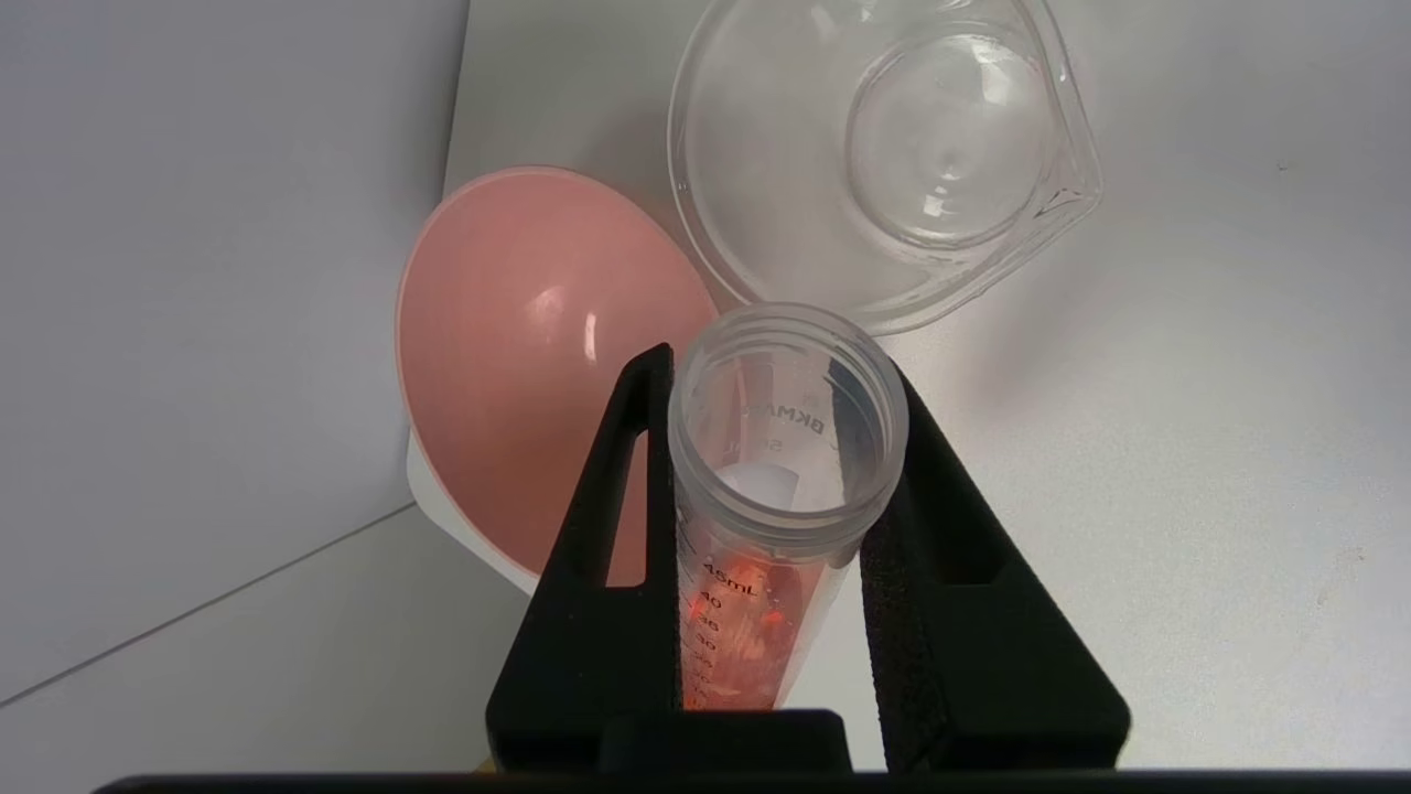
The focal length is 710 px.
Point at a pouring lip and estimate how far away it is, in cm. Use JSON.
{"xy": [883, 165], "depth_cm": 23.8}
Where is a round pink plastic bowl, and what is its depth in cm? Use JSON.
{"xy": [519, 363], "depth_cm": 30.2}
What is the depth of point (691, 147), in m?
0.272
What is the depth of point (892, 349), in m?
0.258
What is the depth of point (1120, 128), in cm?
20.5
